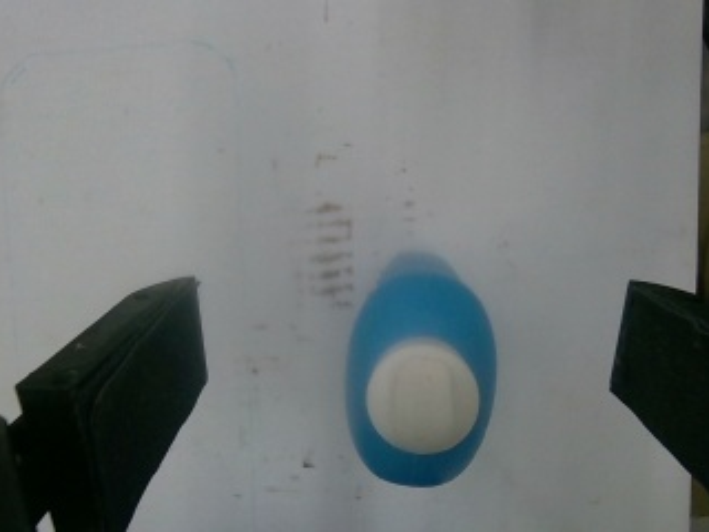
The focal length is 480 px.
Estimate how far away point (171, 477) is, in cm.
35.1
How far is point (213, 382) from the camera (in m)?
0.344
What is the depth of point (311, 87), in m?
0.325
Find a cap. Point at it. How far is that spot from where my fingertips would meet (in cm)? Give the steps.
Where the fingertips would meet: pixel (400, 298), depth ≈ 11.4 cm
Cap: pixel (422, 395), depth ≈ 13.1 cm
Ahead = object depth - fingertip depth = 13.1 - 11.4 = 1.7 cm
Right of the fingertips ≈ 0.7 cm
Down from the fingertips ≈ 2.8 cm
Distance = √(ahead² + right² + down²) = √(1.7² + 0.7² + 2.8²) = 3.3 cm
